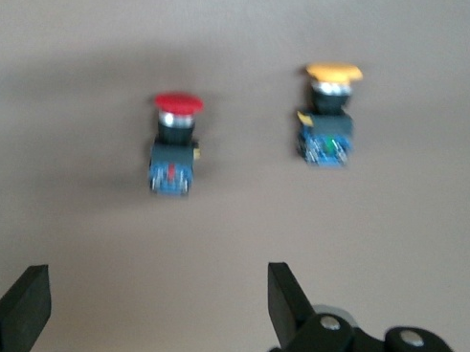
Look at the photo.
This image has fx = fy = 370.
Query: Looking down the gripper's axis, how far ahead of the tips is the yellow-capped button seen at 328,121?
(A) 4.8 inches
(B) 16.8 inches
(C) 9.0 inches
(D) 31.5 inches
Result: (A)
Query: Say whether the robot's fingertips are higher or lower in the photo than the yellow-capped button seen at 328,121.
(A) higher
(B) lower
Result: (B)
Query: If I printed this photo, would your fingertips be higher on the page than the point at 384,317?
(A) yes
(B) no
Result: (A)
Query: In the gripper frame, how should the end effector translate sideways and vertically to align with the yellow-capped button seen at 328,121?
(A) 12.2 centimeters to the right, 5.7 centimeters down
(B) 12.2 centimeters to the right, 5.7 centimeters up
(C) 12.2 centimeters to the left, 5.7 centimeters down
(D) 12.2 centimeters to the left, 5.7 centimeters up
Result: (B)
